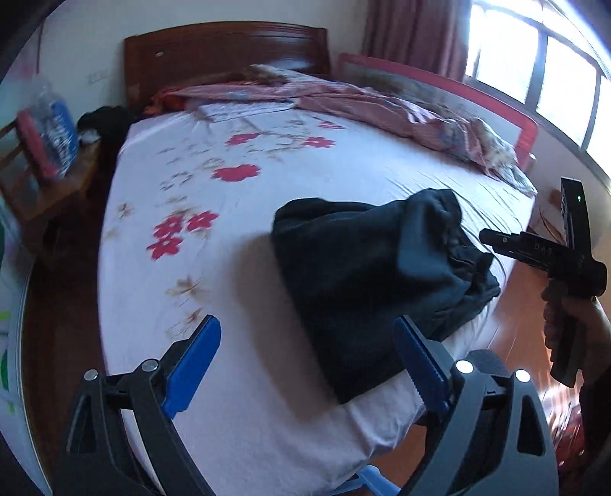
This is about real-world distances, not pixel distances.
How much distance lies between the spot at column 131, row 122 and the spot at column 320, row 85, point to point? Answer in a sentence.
The Euclidean distance from the spot at column 131, row 122 to the spot at column 320, row 85 measures 103.7cm.
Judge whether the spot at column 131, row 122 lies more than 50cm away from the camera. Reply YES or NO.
YES
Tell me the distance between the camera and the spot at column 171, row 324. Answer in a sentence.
The spot at column 171, row 324 is at a depth of 24.7cm.
